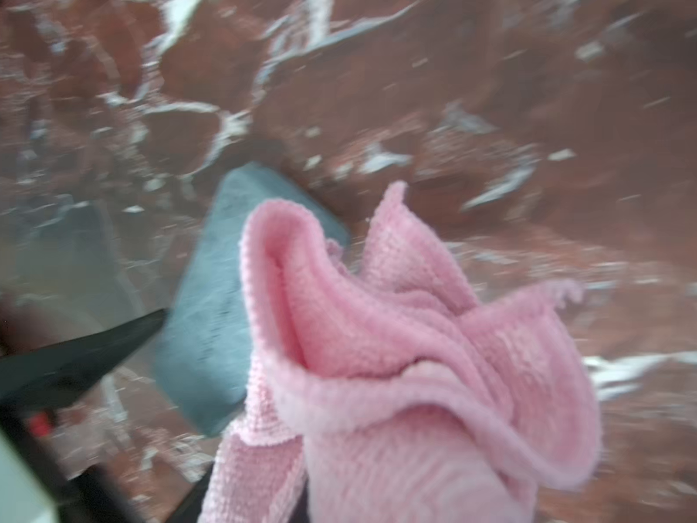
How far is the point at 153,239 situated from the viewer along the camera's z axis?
0.218 metres

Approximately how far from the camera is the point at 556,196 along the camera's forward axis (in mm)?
139

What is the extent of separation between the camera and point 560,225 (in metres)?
0.141

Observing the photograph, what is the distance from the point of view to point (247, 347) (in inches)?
6.85

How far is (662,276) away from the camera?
13.4 centimetres

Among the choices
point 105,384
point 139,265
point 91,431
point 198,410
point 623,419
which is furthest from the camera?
point 91,431

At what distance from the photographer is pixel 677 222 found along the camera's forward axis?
0.127 m

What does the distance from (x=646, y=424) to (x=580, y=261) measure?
0.091 metres

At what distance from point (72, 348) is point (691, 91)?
30.7cm

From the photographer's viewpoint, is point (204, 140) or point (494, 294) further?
point (204, 140)

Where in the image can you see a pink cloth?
(399,362)

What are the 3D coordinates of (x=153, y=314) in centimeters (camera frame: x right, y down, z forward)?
(-12.0, 3.1, 18.7)

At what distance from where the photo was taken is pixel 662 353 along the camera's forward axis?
0.464 ft

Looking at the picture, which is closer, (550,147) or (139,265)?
(550,147)

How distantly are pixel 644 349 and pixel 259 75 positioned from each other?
0.244m

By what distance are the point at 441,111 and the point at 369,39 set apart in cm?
5.0

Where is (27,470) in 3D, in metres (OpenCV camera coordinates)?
(-0.135, 0.082, 0.129)

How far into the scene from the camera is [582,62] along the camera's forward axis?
124 mm
